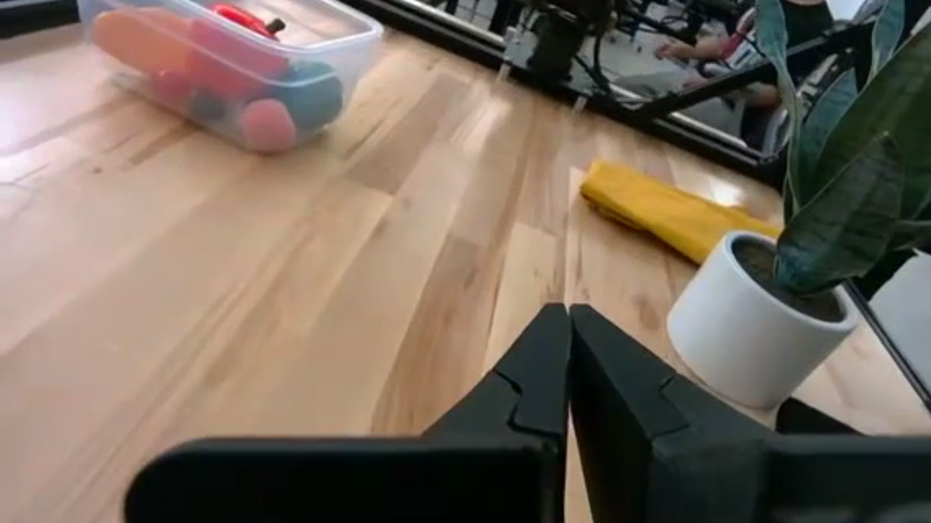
Width-wise, the red fruit at (267,125) comes in at 31 mm.
The small leafy potted plant at (762,313) lies at roughly 308 mm from the camera.
Between the small leafy potted plant at (762,313) and the red fruit at (267,125), the distance is 324 mm.
